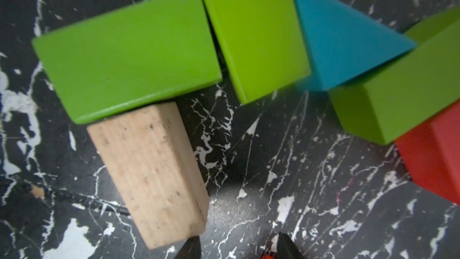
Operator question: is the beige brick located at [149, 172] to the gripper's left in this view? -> yes
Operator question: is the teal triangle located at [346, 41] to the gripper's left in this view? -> no
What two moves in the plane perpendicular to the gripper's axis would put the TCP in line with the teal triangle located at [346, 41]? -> Right 1.6 in, up 3.6 in.
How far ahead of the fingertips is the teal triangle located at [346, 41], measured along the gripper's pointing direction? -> Roughly 0.5 in.
